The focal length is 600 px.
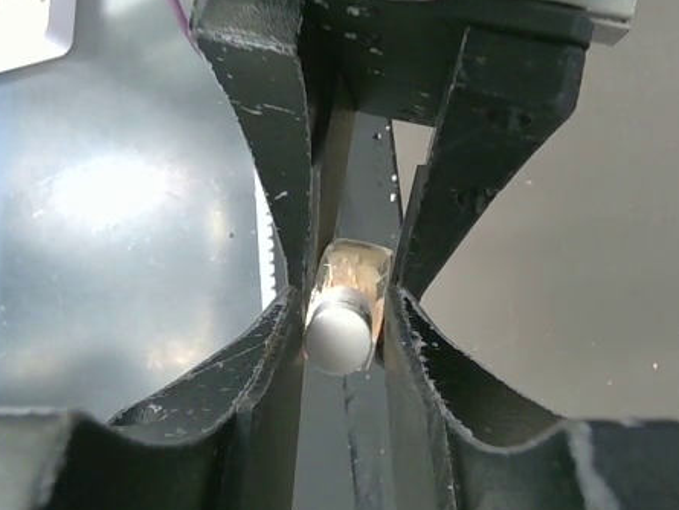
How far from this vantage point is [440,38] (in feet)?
0.36

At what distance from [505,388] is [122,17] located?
65.7cm

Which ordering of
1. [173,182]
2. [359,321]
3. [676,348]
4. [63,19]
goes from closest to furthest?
[359,321] < [676,348] < [173,182] < [63,19]

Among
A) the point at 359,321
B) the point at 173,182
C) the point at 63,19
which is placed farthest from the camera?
the point at 63,19

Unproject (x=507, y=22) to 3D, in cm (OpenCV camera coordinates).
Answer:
(2.9, -4.0, 9.9)

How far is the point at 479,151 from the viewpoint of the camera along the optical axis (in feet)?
0.40

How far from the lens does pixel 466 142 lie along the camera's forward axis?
0.12m

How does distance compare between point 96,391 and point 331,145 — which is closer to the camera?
point 331,145

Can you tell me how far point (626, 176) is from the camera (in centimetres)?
42.4

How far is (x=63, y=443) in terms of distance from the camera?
35 millimetres

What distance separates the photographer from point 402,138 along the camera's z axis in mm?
493

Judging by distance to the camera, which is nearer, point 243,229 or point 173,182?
point 243,229

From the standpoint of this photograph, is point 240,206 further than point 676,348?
Yes

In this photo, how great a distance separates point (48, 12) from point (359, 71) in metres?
0.61

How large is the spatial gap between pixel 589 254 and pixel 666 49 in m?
0.16

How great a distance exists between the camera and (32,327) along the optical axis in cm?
60.3

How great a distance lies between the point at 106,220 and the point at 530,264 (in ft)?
1.32

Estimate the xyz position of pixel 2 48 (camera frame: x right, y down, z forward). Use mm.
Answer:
(-369, -226, 647)

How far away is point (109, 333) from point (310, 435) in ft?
0.73

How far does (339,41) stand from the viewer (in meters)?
0.13

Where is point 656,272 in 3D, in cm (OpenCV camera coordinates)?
(22.0, 1.2, 40.7)

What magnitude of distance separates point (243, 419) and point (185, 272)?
1.599 feet

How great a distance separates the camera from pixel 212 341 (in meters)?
0.53
